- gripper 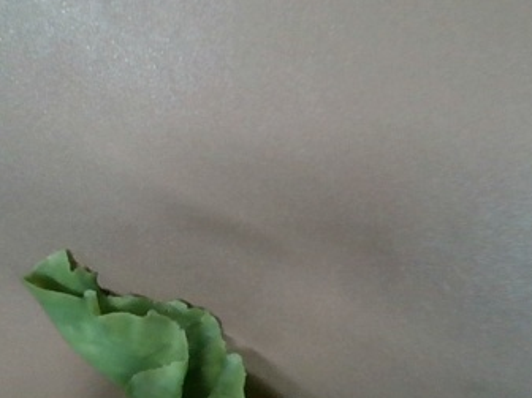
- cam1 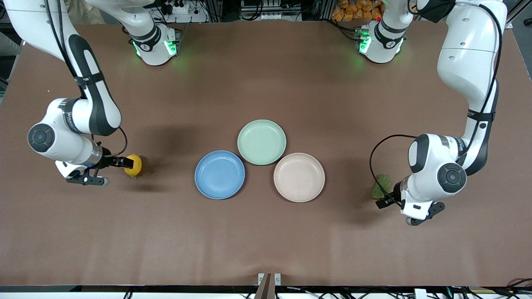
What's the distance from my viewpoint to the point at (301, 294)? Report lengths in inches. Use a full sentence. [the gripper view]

The point at (301, 294) has a depth from the camera of 8.1 inches.

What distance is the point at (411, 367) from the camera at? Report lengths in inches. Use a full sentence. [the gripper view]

The distance between the lens and the point at (411, 367) is 8.3 inches.

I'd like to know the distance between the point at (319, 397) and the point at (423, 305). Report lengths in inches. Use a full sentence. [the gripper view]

A string stretched from the point at (319, 397) to the point at (423, 305) would measure 1.9 inches.

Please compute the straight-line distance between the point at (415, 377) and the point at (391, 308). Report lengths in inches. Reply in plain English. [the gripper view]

Straight-line distance, the point at (415, 377) to the point at (391, 308): 1.0 inches.

